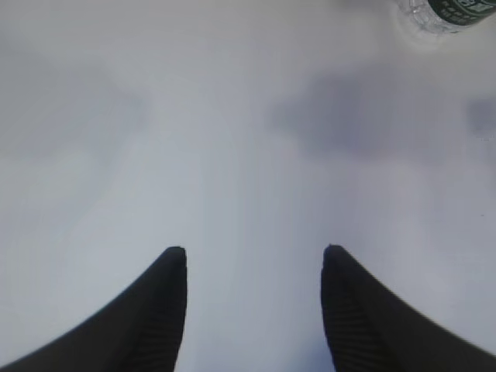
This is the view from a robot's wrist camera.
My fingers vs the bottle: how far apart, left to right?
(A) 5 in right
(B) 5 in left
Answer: (A)
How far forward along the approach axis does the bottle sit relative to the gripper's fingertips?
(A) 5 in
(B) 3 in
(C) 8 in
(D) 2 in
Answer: (C)
